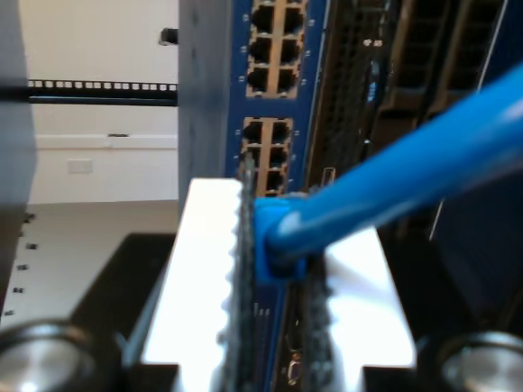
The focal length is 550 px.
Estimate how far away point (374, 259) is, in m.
0.087
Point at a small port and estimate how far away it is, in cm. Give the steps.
Location: (259, 50)
Endpoints: (260, 38), (260, 62)
Size in pixels = 62 - 38 = 24 px
Actual size ≈ 1.1 cm
Depth = focal length · actual size / size in pixels = 550 · 1.1 / 24 = 25.2 cm
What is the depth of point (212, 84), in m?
0.305
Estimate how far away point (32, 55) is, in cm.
276.9
